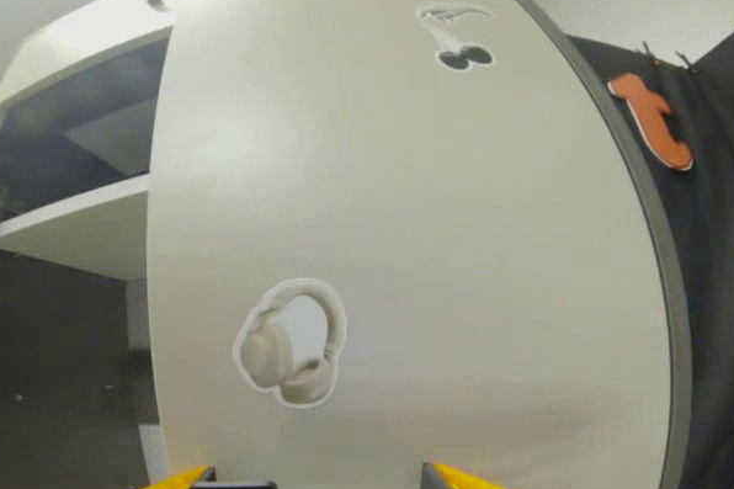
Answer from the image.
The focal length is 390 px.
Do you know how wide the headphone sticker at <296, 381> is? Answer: 4.2 cm
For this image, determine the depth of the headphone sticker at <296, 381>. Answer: 15.1 cm
